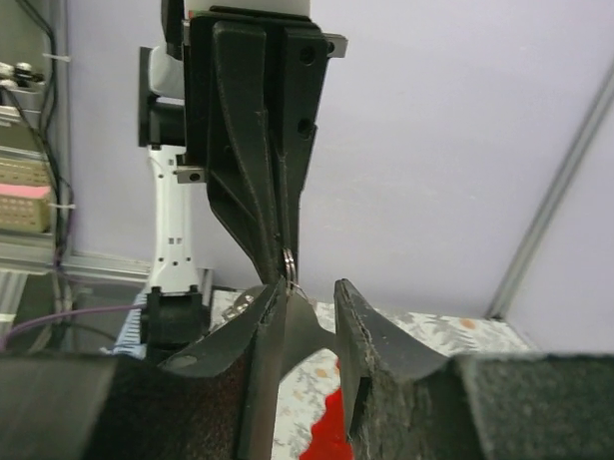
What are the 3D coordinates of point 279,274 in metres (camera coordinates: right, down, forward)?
(-0.013, 0.021, 0.183)

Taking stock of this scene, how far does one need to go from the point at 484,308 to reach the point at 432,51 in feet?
2.136

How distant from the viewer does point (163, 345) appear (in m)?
0.500

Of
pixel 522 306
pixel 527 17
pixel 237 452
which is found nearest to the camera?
pixel 237 452

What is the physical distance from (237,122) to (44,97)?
649 millimetres

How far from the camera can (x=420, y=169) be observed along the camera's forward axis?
32.42 inches

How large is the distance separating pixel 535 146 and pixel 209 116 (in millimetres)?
848

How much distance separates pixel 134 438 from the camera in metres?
0.031

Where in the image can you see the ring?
(288, 264)

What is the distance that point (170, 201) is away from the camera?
508 millimetres

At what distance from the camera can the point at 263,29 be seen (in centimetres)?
17.2

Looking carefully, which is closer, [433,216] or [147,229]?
[147,229]

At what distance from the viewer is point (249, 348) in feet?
0.271

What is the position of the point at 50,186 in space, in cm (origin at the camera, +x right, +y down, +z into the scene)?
(-47.1, -8.1, 72.0)

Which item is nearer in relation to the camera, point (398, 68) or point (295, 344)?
point (295, 344)

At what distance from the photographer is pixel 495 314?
1001 millimetres

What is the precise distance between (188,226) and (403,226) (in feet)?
1.691

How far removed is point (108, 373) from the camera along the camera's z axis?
3.3cm
